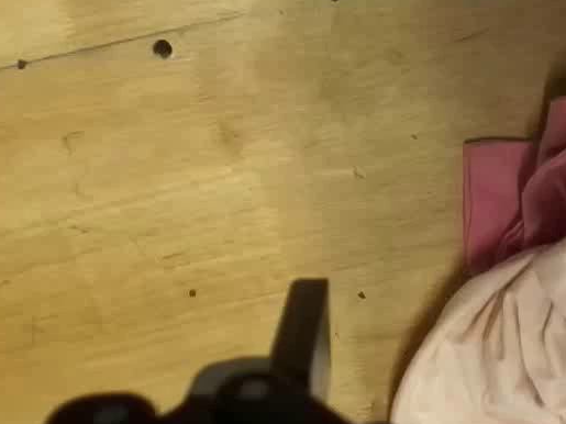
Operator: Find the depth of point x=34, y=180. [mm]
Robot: It's about 444mm away.
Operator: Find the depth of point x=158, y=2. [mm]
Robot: It's about 404mm away.
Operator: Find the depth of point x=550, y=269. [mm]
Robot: It's about 341mm away.
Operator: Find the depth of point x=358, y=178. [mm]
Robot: It's about 426mm away.
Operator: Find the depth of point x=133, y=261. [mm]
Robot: It's about 457mm away.
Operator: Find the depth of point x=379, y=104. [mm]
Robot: It's about 410mm away.
